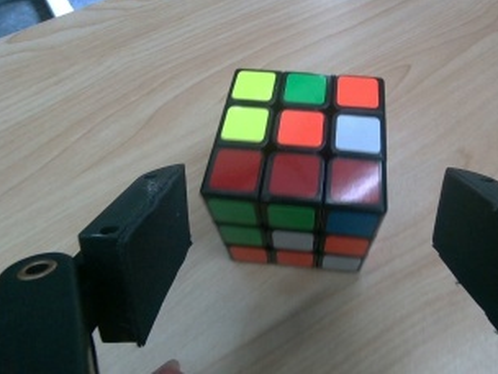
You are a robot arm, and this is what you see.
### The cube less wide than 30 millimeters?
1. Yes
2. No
2

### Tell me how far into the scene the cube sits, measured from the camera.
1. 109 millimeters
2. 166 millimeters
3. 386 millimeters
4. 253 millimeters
1

